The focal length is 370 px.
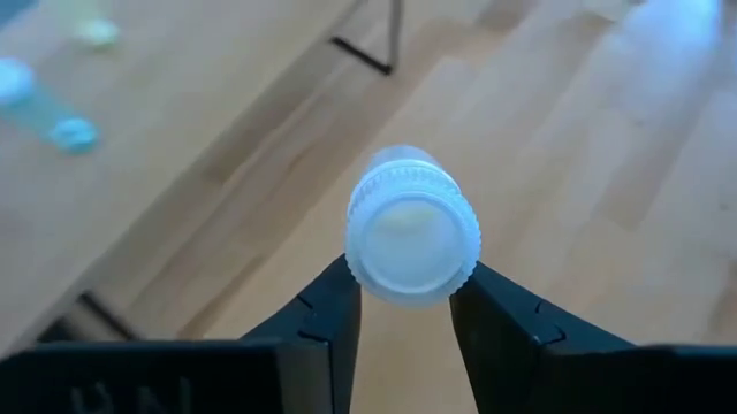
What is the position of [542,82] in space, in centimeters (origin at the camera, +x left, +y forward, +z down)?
(-20.3, 44.0, -15.3)

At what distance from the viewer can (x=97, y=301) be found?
35.5 centimetres

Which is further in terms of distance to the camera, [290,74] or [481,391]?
[290,74]

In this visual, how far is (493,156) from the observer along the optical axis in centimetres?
40.9

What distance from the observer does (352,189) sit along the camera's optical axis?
39.6 centimetres

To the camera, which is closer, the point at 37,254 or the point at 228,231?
the point at 37,254

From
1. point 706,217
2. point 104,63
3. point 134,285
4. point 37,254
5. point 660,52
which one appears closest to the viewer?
point 37,254

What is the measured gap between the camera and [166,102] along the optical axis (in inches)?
10.15

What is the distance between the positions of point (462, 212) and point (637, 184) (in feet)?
1.38

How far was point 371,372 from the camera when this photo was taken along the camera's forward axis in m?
0.34

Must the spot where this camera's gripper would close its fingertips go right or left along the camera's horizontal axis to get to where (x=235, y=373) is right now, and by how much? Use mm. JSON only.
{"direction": "left", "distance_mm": 24}

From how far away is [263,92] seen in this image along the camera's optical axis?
261mm

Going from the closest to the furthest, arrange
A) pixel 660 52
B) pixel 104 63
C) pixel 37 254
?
pixel 37 254 → pixel 104 63 → pixel 660 52

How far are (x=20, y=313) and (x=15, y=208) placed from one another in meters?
0.07

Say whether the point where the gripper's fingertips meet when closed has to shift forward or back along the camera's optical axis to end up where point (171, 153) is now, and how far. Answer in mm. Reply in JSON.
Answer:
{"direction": "forward", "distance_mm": 136}

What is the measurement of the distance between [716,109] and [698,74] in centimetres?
5.0

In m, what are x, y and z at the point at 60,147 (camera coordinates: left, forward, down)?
(0.207, 0.245, -0.042)

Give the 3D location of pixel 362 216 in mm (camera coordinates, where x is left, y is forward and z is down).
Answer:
(2, 78, 1)

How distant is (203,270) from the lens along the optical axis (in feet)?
1.20

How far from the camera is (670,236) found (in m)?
0.38

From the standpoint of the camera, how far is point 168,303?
357 mm

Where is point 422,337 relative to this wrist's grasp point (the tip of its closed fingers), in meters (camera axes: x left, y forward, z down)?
(-0.037, 0.239, 0.100)

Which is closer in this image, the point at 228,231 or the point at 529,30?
the point at 228,231

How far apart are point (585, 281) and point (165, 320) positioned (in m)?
0.41

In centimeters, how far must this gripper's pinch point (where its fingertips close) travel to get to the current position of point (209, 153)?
19.4

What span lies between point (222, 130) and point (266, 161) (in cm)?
15.4
